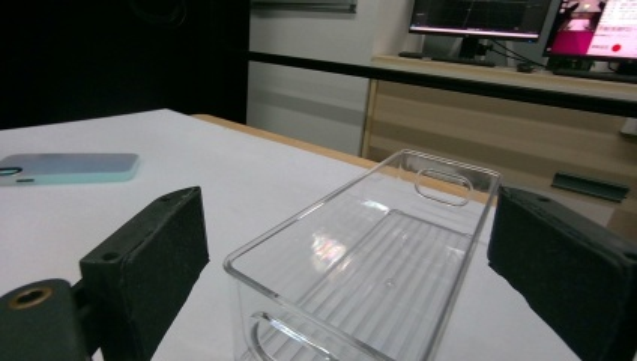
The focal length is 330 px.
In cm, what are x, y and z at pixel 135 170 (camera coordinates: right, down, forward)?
(-23.0, -1.3, 41.2)

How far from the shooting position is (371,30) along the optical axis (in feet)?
4.703

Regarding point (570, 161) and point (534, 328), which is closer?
point (534, 328)

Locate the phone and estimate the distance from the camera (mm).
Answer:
(68, 166), 391 mm

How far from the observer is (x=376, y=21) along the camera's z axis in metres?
1.420

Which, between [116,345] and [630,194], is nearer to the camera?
[116,345]

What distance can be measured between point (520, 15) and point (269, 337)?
71.87 inches

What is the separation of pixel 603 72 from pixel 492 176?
1.433 metres

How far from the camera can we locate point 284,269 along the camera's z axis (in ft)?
0.661

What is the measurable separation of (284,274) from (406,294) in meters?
0.102

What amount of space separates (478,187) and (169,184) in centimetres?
34.4

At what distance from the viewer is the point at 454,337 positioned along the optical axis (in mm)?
214

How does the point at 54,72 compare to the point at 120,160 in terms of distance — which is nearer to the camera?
the point at 120,160

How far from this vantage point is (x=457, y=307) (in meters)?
0.239

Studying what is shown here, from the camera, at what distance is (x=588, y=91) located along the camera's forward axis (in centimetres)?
108.6

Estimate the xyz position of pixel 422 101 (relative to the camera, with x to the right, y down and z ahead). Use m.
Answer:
(0.468, -0.350, 1.435)

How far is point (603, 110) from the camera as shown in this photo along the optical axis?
0.856m

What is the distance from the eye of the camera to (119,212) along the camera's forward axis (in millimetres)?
320

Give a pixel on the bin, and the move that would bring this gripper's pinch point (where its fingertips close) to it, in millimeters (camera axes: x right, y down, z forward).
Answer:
[368, 254], offset (37, 57, 177)
